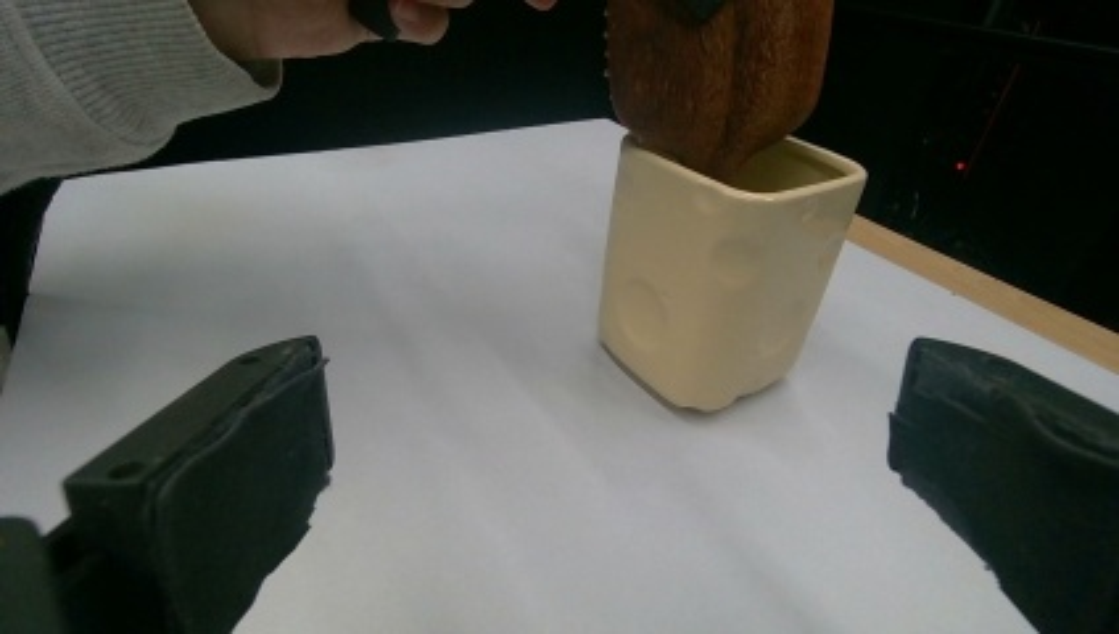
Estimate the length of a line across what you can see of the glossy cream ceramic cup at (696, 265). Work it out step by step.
Real size ≈ 9.4 cm
Endpoints: (608, 252), (824, 286)
Apparent size = √((824 − 608)² + (286 − 252)²) = 219 px
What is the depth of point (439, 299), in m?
0.325
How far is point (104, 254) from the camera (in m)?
0.337
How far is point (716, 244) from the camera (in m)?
0.209
